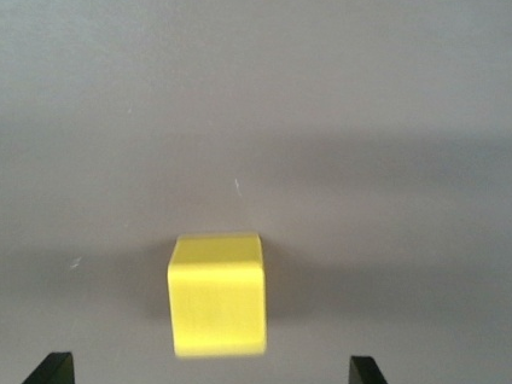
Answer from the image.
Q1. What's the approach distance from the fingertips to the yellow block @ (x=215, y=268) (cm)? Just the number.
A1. 8.3

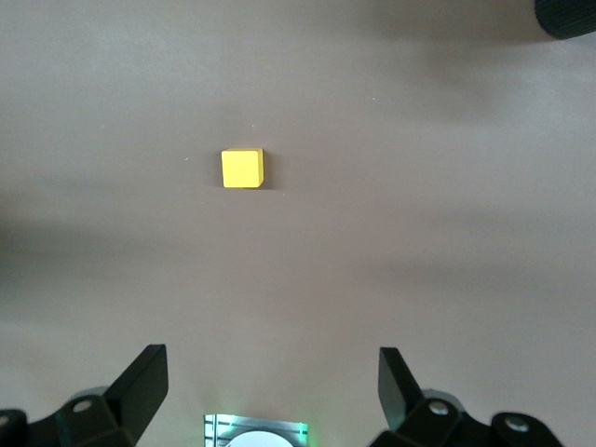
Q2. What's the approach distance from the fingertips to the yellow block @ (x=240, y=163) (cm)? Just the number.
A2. 33.9

